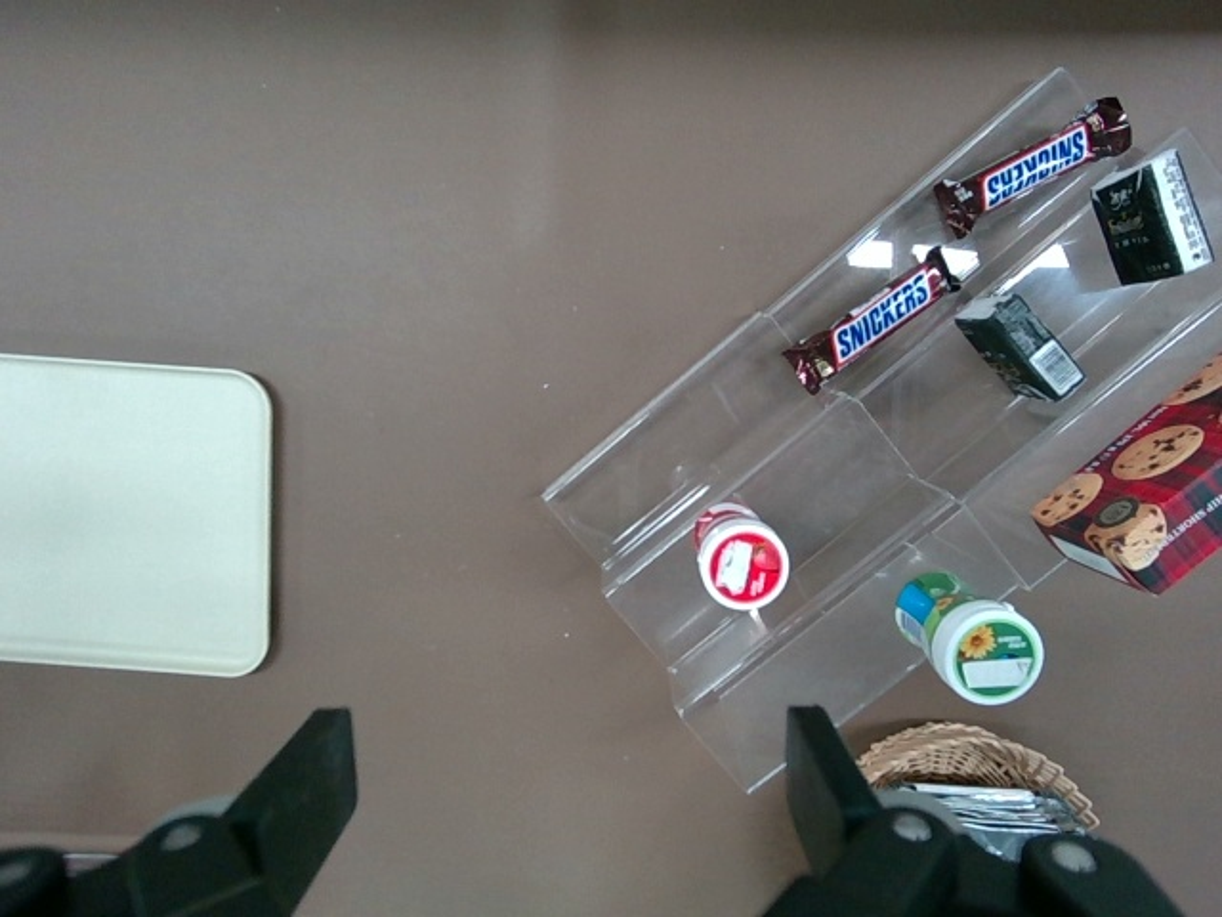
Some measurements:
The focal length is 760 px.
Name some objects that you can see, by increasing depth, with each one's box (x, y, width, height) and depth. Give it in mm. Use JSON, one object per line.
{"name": "white green plastic jar", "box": [895, 571, 149, 134], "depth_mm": 372}
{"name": "chocolate bar", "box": [955, 294, 130, 107], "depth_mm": 483}
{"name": "chocolate bar", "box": [783, 248, 177, 146], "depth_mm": 524}
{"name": "round wicker basket", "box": [857, 722, 243, 107], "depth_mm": 596}
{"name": "clear plastic tiered organizer", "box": [544, 69, 678, 722], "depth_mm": 598}

